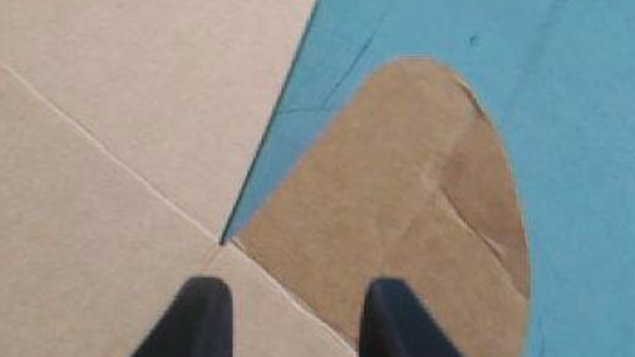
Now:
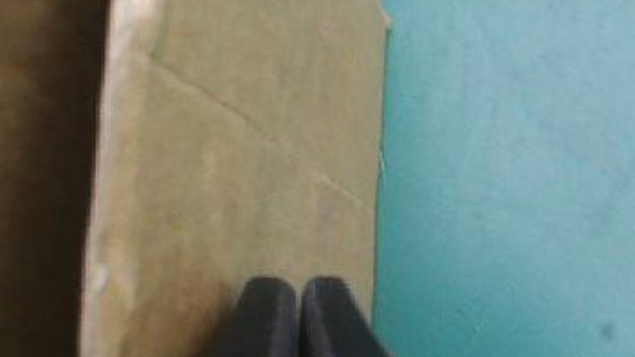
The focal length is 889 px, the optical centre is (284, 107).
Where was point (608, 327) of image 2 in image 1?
[475, 37]
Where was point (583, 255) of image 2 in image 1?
out of view
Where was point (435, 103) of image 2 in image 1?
out of view
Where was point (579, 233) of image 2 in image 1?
out of view
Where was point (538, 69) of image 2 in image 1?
out of view
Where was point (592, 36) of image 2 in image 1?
out of view
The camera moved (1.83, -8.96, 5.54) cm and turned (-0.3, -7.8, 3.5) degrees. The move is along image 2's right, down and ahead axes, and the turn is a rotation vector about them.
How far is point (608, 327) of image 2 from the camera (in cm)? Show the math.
In image 1: (475, 37)
Lens distortion: small
Without the rotation = (475, 37) rotated by (0.3, 7.8, -3.5) degrees = (601, 14)
Disparity in y = 14 − 327 = -313 px
Pixels from centre = 14 − 107 = -93 px
Depth = (focal length × move down − pixels from centre × move ahead) / disparity = (889 × (-8.96) − (-93) × 5.54) / (-313) = (-7965.44 − (-515.22)) / (-313) = -7450.22 / (-313) = 23.8 cm
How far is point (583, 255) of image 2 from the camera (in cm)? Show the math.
In image 1: out of view, so can't triangulate
Depth ≈ 24.5 cm
